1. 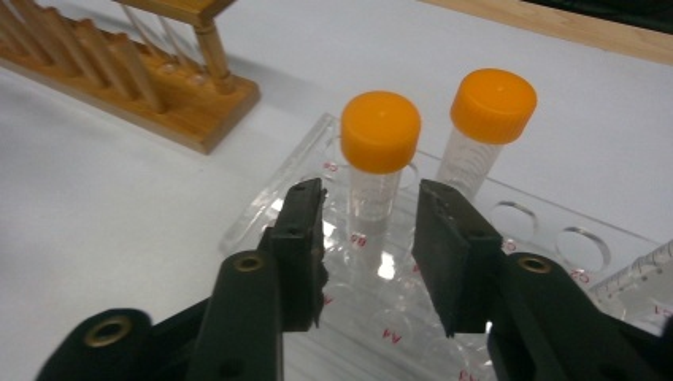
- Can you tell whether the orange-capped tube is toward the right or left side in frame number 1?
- Right
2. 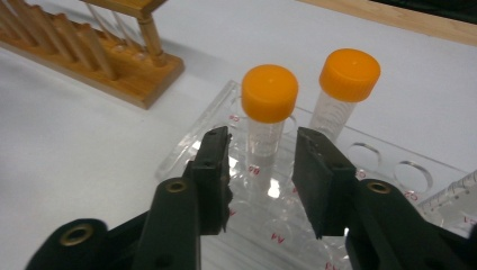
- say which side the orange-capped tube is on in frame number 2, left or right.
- Right
